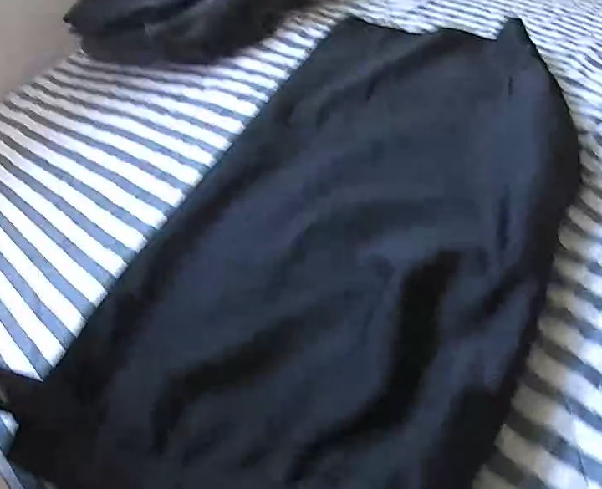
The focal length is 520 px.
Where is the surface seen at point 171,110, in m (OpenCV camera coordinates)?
(-0.113, -0.122, 0.439)

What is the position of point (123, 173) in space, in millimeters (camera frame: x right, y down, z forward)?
(-137, -60, 385)

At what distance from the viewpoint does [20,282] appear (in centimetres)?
31.9

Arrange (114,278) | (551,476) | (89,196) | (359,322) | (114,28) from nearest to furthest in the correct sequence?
(551,476), (359,322), (114,278), (89,196), (114,28)

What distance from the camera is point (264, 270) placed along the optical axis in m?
0.262

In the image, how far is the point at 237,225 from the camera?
294mm

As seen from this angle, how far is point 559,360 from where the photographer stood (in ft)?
0.683

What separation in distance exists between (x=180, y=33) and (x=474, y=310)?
0.426 m

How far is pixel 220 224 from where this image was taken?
11.75 inches

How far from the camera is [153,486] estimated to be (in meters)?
0.187

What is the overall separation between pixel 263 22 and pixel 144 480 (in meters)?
0.482

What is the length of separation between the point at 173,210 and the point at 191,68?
25.0 cm

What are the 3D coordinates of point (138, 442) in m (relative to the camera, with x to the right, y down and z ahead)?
(-0.072, 0.081, 0.203)

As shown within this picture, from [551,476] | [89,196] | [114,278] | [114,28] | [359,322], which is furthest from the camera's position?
[114,28]

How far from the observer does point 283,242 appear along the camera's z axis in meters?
0.272

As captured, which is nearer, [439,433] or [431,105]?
[439,433]

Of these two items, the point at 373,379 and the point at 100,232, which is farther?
the point at 100,232

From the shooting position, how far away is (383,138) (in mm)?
335

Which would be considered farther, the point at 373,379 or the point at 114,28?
the point at 114,28

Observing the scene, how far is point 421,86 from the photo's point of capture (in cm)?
38.2

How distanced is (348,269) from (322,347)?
46 mm

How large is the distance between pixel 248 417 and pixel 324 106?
0.251 m

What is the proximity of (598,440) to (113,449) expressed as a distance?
0.687ft
